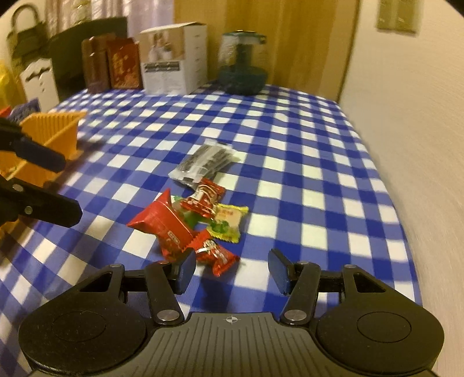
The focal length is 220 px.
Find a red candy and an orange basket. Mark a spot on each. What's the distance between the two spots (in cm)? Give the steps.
Red candy: at (210, 253), depth ≈ 17.2 cm
Orange basket: at (63, 136), depth ≈ 25.2 cm
Offset in the image plane ≈ 28.4 cm
Depth offset = 25.2 − 17.2 = 8.0 cm
Total distance = √(offset in the image plane² + depth offset²) = √(28.4² + 8.0²) = 29.5 cm
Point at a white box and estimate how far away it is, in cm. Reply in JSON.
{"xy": [173, 51], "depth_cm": 40.6}
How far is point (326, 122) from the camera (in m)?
0.416
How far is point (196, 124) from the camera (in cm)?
37.0
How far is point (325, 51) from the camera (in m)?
0.449
